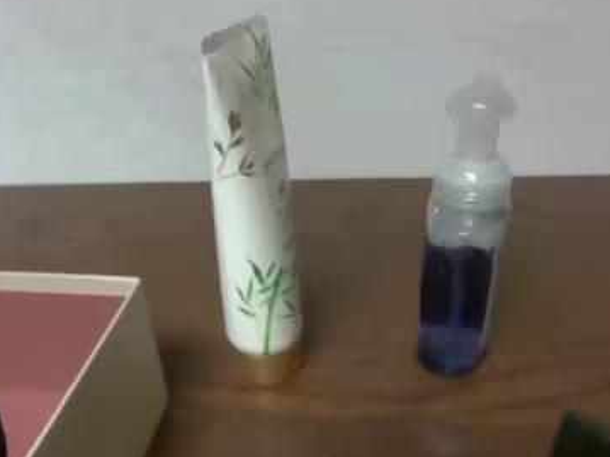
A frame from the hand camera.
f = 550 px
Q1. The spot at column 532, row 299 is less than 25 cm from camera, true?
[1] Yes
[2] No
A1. [2] No

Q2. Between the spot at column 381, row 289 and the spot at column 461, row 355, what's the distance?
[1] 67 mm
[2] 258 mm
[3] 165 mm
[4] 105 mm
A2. [4] 105 mm

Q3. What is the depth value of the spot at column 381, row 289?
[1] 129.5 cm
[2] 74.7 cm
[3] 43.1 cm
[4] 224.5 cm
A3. [3] 43.1 cm

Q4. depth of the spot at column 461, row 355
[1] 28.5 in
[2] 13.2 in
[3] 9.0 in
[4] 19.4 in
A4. [2] 13.2 in

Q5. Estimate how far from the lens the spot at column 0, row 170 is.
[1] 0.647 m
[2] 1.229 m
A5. [1] 0.647 m

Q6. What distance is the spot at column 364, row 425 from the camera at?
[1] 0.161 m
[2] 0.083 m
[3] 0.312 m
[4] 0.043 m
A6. [3] 0.312 m

